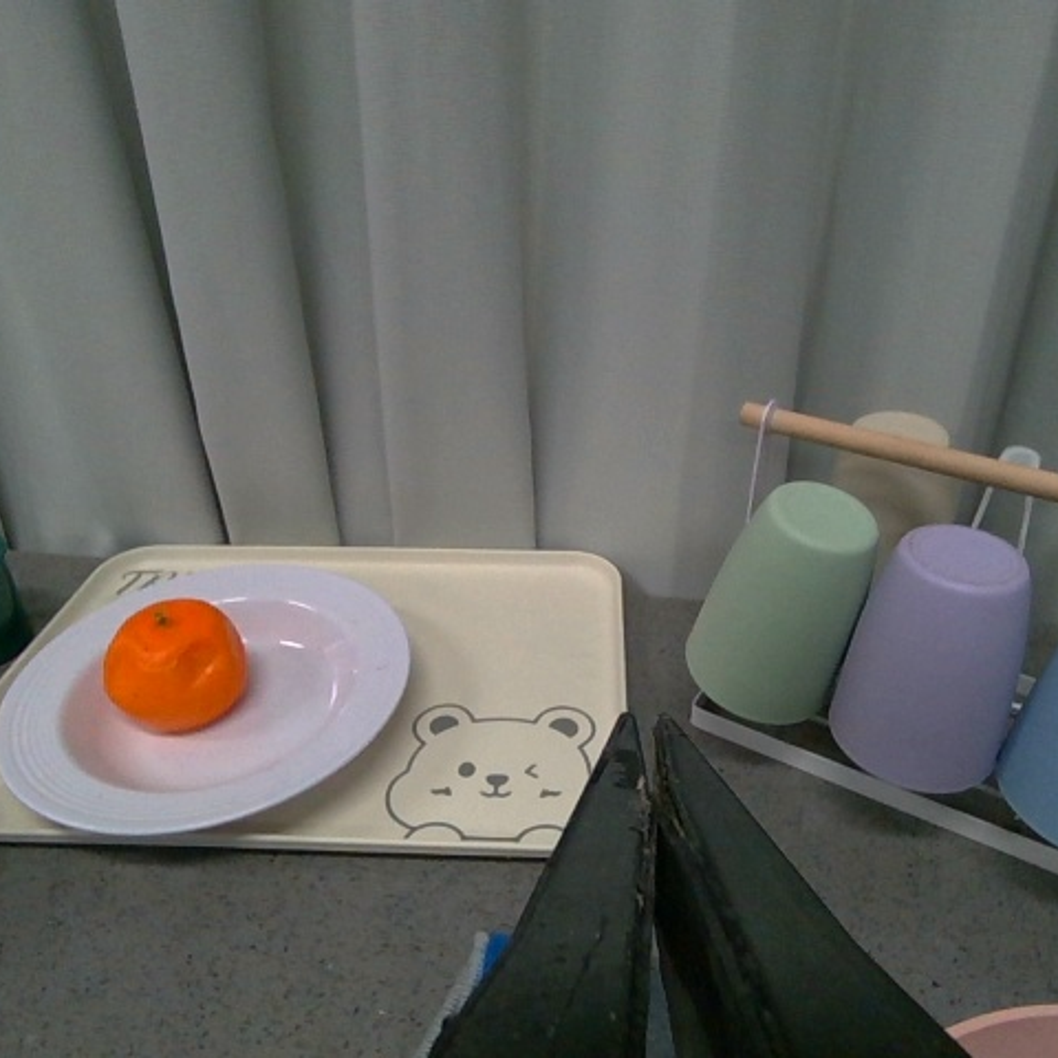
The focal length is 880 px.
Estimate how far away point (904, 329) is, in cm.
53.2
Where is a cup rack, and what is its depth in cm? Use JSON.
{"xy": [977, 814], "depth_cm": 44.9}
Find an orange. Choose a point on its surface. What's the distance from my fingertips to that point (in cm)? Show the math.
Where the fingertips would meet: pixel (618, 737), depth ≈ 10.0 cm
Orange: pixel (175, 662), depth ≈ 47.6 cm
Forward = object depth - fingertip depth = 47.6 - 10.0 = 37.6 cm
Right of the fingertips ≈ -21.2 cm
Down from the fingertips ≈ 4.4 cm
Straight-line distance = √(forward² + right² + down²) = √(37.6² + (-21.2)² + 4.4²) = 43.4 cm
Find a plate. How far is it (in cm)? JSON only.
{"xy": [325, 640], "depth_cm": 55.8}
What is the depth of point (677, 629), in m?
0.595
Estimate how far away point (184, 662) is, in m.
0.478
